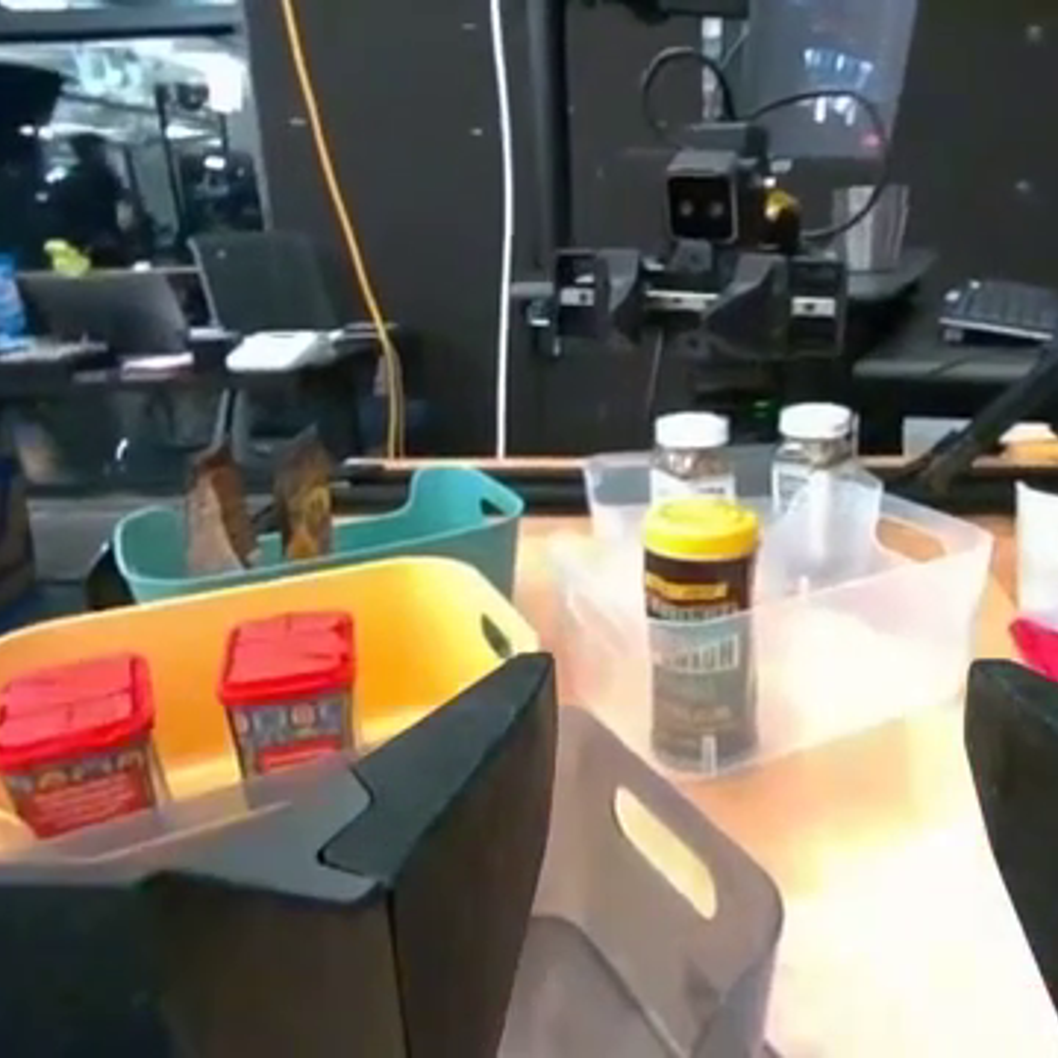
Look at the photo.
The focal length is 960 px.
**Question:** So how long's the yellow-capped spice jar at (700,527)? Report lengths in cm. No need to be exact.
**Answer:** 12 cm

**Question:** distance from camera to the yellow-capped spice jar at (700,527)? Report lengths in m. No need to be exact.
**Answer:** 0.39 m

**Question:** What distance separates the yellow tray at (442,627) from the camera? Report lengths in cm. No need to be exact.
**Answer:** 46 cm

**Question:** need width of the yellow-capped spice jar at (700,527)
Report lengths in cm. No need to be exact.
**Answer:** 4 cm

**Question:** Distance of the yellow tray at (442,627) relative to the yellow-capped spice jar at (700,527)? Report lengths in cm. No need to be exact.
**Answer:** 14 cm

